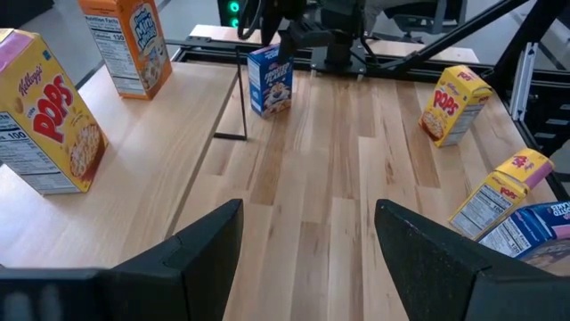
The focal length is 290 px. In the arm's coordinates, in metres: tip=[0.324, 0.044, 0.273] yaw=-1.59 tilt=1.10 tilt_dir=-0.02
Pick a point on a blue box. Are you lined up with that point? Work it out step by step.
Blue box: pixel (270, 74)
Where the gripper would land, going straight down: below the picture
Gap right in the picture ~ -0.041 m
Gap up in the picture ~ 0.399 m
Picture right, in the arm's axes = (cos(yaw), sin(yaw)) = (cos(-1.59), sin(-1.59)) = (-0.019, -1.000)
Picture up, in the arm's axes = (-sin(yaw), cos(yaw)) = (1.000, -0.019)
Move = gap right * picture right + gap up * picture up = -0.041 * (-0.019, -1.000) + 0.399 * (1.000, -0.019) = (0.400, 0.033) m
Target = tip + move = (0.324, 0.044) + (0.400, 0.033) = (0.724, 0.077) m
Distance to move = sqrt(0.400**2 + 0.033**2) = 0.401 m
Lined up (within 0.02 m)? 0.401 >= 0.02, so no
